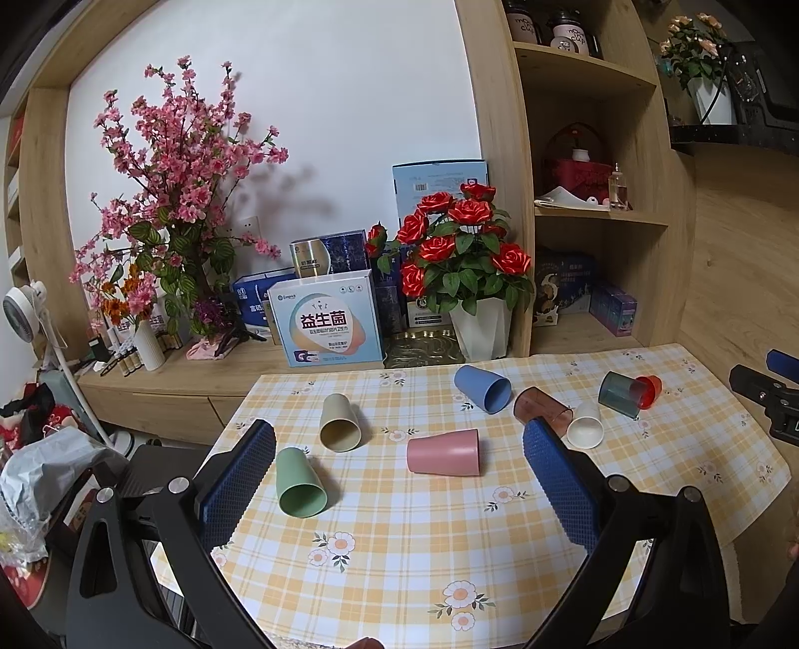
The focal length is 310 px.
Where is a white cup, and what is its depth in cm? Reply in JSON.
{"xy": [587, 431], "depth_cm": 41.8}
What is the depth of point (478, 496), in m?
0.386
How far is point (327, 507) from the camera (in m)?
0.392
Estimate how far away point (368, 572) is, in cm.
29.4
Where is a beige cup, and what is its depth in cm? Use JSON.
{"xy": [339, 431], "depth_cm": 52.4}
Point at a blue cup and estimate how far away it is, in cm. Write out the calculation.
Location: (487, 388)
Edges: (471, 401), (493, 373)
Apparent size = √((493 - 471)² + (401 - 373)²) = 36 px
True size ≈ 6.5 cm
Distance = focal length × true size / apparent size = 310 × 6.5 / 36 = 56.0 cm
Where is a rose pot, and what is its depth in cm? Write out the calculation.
Location: (484, 334)
Edges: (456, 334), (509, 325)
Apparent size = √((509 - 456)² + (334 - 325)²) = 54 px
True size ≈ 12.8 cm
Distance = focal length × true size / apparent size = 310 × 12.8 / 54 = 73.5 cm
